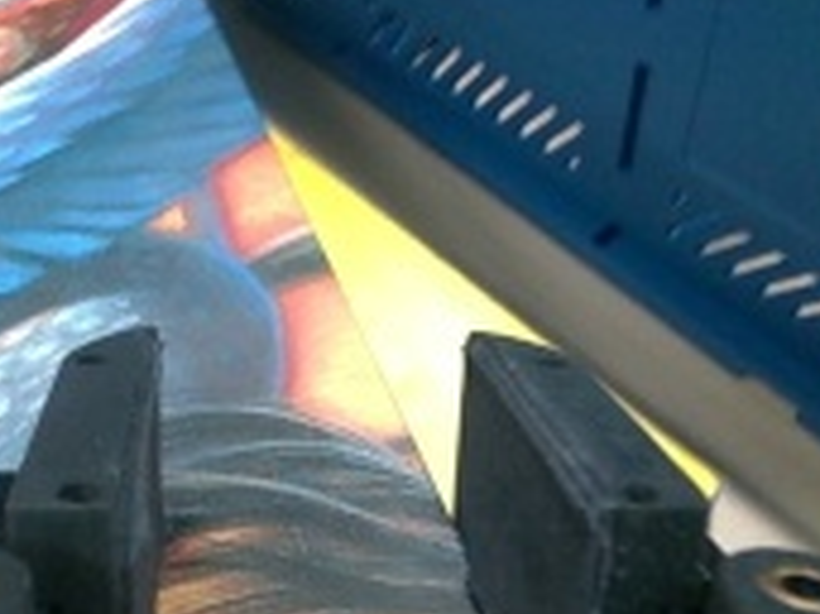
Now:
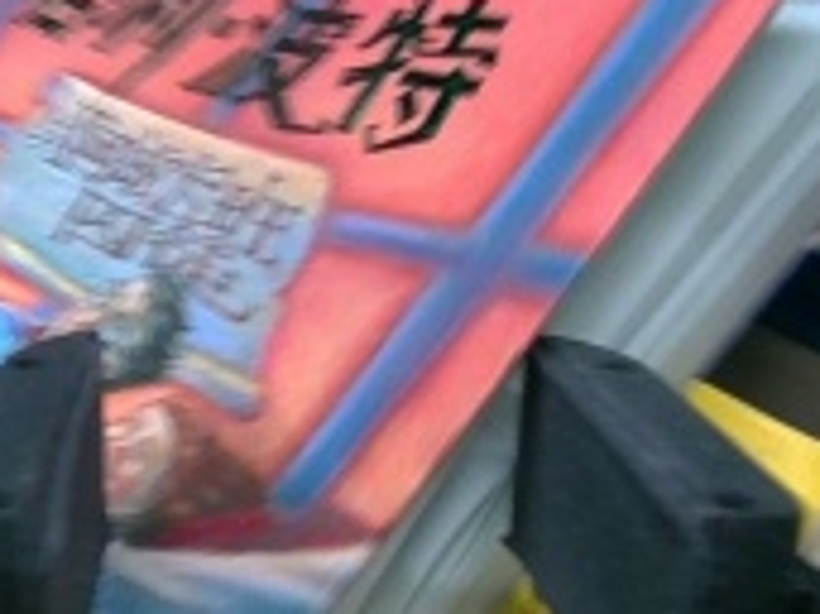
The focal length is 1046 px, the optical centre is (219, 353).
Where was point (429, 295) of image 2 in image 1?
moved
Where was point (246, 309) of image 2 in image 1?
moved
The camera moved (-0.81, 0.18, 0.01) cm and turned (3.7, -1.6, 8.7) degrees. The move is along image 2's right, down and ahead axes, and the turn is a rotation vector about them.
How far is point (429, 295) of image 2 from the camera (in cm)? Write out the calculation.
Match in image 1: it moved, so can't triangulate
Depth ≈ 12.3 cm
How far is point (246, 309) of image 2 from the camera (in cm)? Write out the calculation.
Match in image 1: it moved, so can't triangulate
Depth ≈ 13.5 cm
